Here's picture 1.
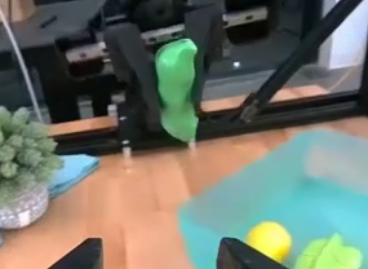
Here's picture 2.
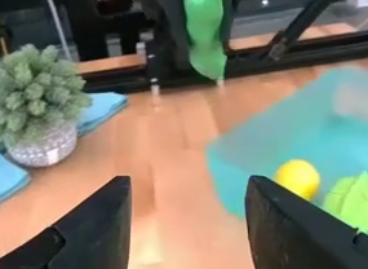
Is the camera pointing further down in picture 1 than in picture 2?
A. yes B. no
B.
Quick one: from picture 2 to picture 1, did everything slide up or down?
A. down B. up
A.
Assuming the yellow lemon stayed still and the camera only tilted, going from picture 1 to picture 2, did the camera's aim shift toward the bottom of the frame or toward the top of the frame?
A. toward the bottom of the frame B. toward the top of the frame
A.
